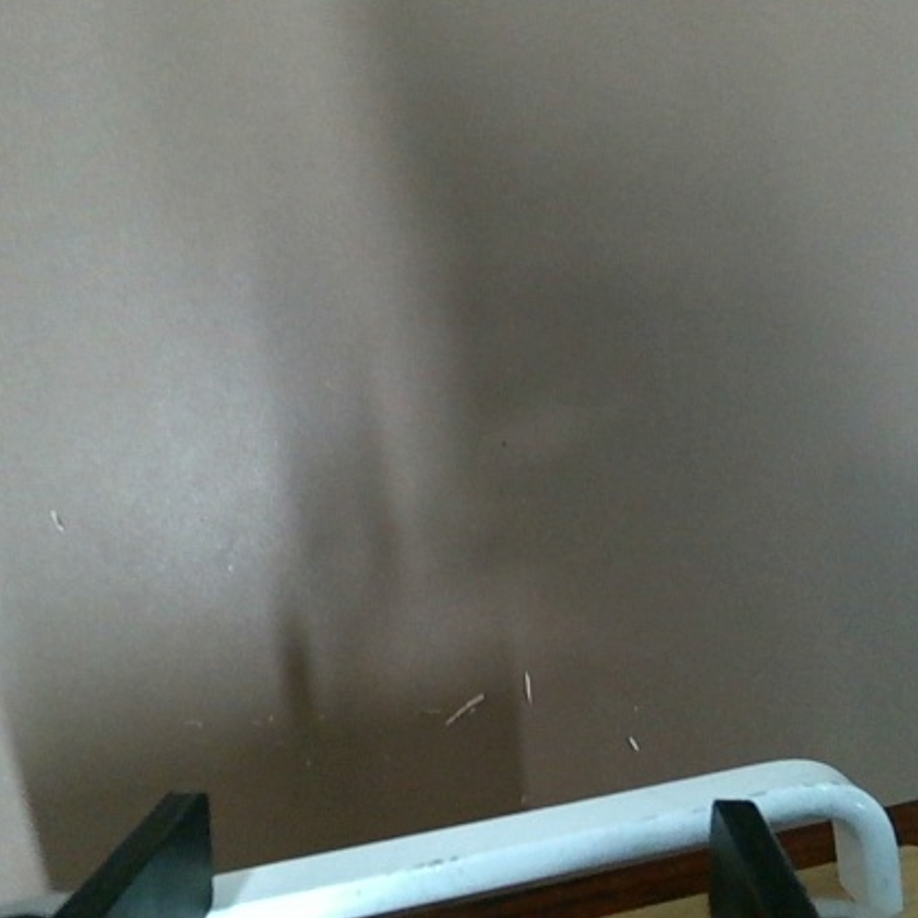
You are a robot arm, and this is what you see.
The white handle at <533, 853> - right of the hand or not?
yes

